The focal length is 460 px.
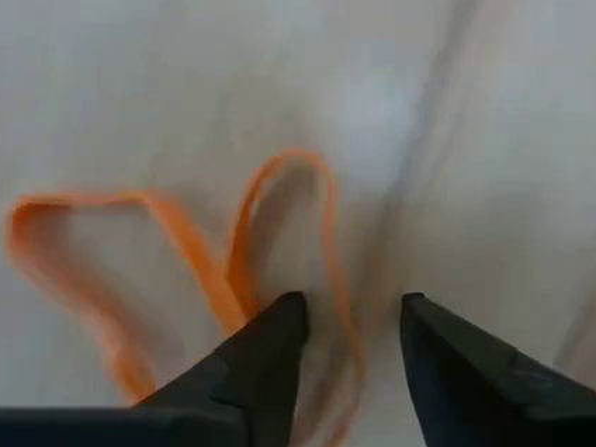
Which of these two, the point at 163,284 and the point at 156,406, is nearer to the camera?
the point at 156,406

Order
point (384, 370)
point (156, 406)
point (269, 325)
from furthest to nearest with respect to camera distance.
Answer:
point (384, 370) → point (269, 325) → point (156, 406)

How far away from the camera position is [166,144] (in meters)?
0.097

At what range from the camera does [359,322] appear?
107 millimetres

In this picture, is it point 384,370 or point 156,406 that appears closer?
point 156,406

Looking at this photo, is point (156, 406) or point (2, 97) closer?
point (156, 406)

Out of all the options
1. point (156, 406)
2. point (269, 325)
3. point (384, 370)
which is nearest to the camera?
point (156, 406)

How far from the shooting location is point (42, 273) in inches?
3.93

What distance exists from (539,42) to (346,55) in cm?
4.3

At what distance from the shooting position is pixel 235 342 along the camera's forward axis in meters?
0.078

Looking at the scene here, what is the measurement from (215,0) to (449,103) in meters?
0.054

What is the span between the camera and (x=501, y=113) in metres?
0.101

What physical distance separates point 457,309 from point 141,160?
0.080m

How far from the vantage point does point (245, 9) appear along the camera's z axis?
9.4 centimetres

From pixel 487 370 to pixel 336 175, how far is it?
0.051 metres

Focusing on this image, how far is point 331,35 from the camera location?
0.096m

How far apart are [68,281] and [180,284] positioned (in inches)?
0.96

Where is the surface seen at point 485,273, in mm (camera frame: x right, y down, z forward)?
(45, 12, 107)

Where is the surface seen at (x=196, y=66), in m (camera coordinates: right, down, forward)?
(-0.021, -0.032, 0.095)

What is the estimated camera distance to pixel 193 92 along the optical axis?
96 millimetres

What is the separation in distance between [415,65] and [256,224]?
0.049 metres

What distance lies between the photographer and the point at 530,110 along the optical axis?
101 mm

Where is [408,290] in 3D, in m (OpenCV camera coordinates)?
(0.026, 0.016, 0.106)
